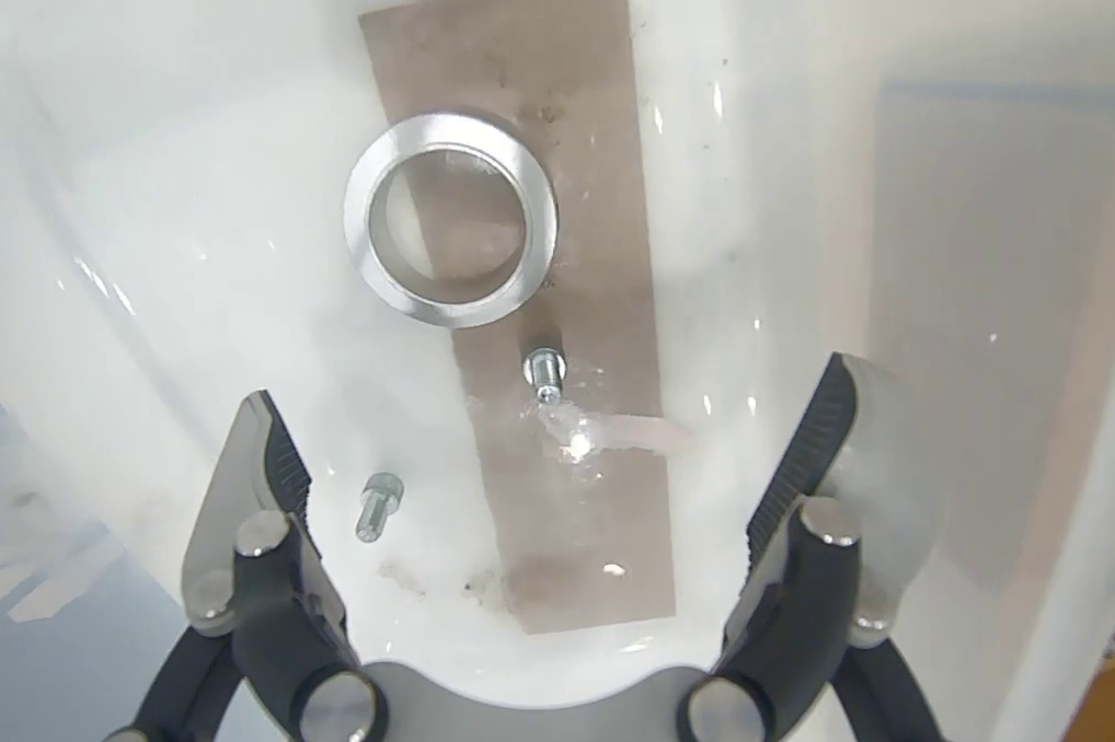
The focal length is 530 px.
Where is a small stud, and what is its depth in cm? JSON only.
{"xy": [545, 370], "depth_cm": 15.0}
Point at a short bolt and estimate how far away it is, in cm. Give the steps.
Pixel: (378, 502)
Endpoints: (360, 539), (393, 474)
Apparent size = sqrt((393 - 360)^2 + (539 - 474)^2) = 73 px
Actual size ≈ 2.4 cm
Distance from the camera = focal length * actual size / apparent size = 530 * 2.4 / 73 = 17.4 cm
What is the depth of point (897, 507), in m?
0.083
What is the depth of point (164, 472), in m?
0.168
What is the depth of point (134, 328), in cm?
14.5
